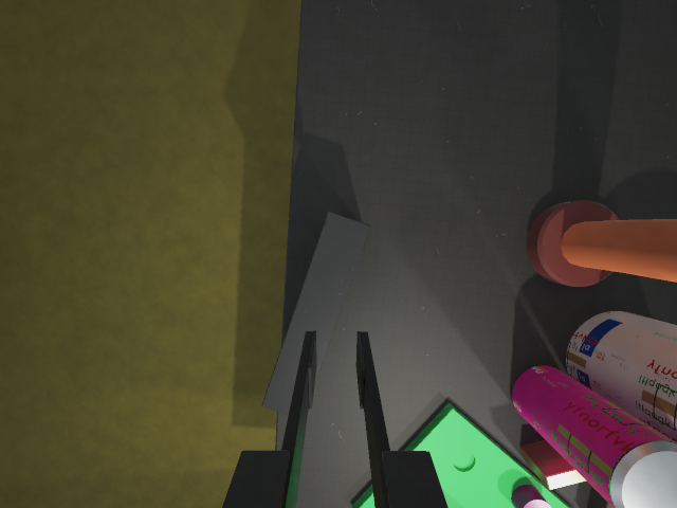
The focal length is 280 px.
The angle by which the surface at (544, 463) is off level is 90 deg.
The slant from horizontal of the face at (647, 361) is 90 deg.
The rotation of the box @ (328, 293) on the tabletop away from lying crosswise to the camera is 71 deg.
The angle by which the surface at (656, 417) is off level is 90 deg.
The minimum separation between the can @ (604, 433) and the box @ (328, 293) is 22cm.
